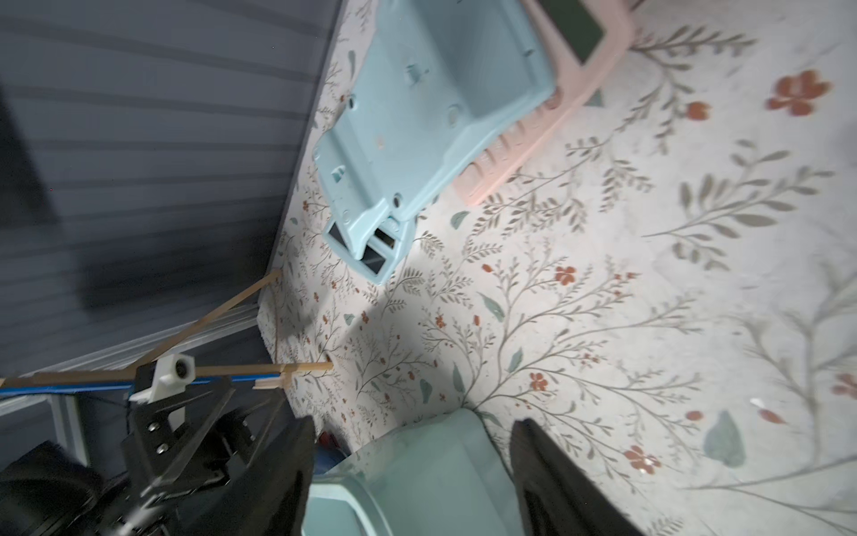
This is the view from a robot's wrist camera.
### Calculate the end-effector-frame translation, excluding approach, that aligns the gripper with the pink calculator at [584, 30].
Right 82mm, then up 117mm

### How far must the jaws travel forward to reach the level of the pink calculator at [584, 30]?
Approx. 118mm

